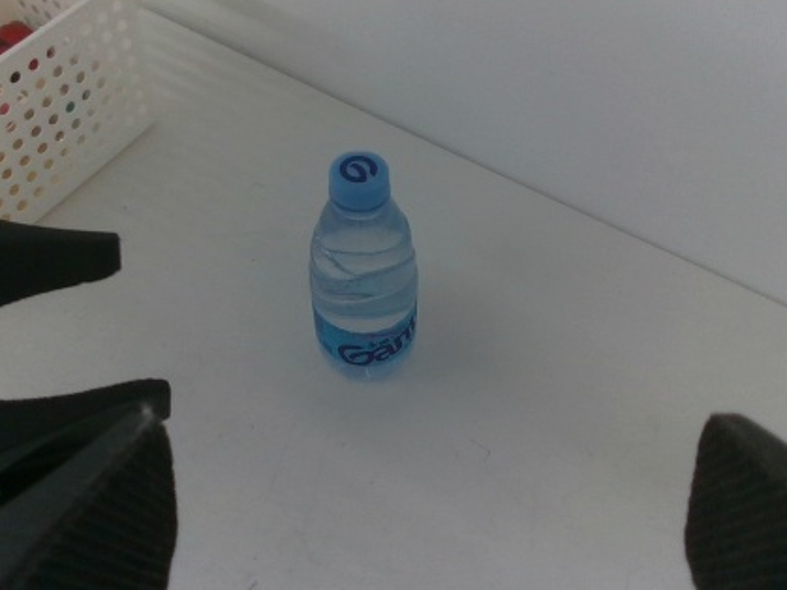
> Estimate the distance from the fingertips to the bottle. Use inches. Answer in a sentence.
The Euclidean distance from the gripper fingertips to the bottle is 13.4 inches.
